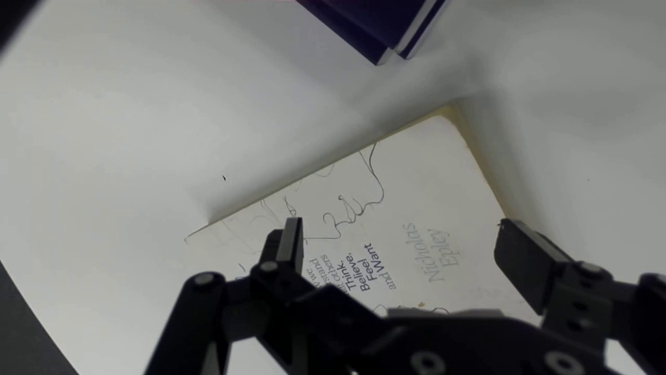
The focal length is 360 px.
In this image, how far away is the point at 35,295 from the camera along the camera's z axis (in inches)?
20.52

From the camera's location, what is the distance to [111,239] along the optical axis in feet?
1.29

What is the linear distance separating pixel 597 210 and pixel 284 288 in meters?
0.18

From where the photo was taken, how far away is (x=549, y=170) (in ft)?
0.64

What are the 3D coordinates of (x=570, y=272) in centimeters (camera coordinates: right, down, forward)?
(7.7, 2.7, 11.3)

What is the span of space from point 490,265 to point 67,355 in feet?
2.08

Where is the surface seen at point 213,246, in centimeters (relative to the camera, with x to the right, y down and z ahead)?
(-9.3, 4.9, 29.1)

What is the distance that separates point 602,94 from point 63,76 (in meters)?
0.42

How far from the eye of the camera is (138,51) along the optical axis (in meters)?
0.29

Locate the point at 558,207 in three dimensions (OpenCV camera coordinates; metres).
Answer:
(0.130, 0.011, 0.200)

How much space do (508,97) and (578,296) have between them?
12.8 cm

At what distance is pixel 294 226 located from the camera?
0.15 metres

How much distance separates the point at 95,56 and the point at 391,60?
10.33 inches

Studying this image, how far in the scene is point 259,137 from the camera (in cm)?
26.7

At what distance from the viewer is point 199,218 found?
1.064 ft

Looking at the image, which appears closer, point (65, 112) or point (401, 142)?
point (401, 142)

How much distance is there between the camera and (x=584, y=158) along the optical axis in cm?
18.8

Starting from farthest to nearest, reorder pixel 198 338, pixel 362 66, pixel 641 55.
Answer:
1. pixel 362 66
2. pixel 641 55
3. pixel 198 338

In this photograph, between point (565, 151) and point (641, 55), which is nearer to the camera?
point (641, 55)

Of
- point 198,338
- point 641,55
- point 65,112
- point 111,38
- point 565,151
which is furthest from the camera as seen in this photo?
point 65,112

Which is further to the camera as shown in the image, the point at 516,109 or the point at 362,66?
the point at 362,66

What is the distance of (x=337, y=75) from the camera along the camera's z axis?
0.23m

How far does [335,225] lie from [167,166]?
6.85 inches
